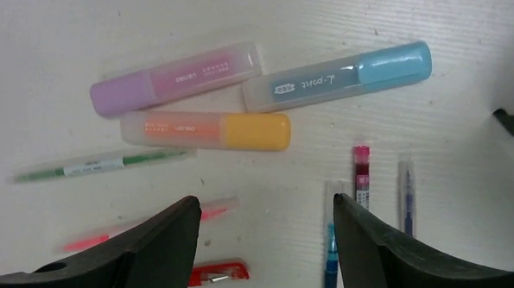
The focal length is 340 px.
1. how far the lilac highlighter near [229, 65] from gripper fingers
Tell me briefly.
roughly 11.0 cm
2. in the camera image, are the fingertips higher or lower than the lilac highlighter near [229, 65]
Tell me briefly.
The fingertips are lower in the camera image.
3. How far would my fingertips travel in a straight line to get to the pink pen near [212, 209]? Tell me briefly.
My estimate: 10.7 cm.
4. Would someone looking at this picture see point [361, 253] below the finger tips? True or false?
True.
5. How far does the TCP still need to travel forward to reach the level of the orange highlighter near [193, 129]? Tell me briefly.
7.7 cm along the approach axis.
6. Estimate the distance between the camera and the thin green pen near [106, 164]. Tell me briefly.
Somewhere near 24.7 cm.
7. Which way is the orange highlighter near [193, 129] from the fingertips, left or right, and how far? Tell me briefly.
Should be 5.0 cm left.
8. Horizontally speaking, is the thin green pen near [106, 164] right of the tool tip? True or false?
False.
